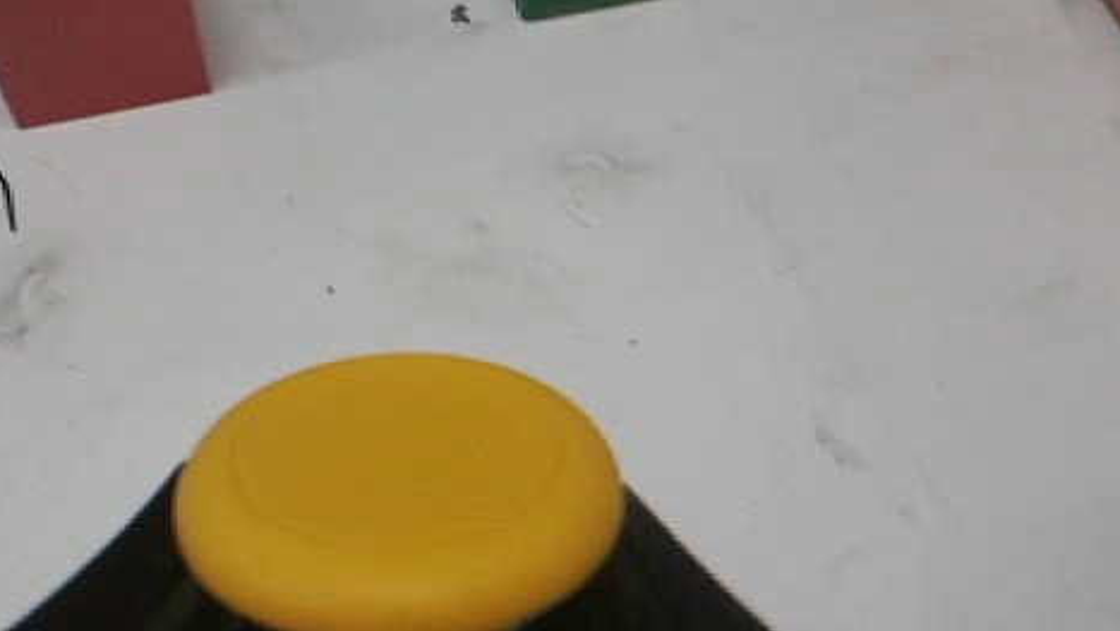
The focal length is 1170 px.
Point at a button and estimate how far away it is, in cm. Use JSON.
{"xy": [382, 505], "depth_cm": 9.5}
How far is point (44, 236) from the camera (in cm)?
34.1
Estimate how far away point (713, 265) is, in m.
0.34
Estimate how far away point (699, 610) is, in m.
0.09
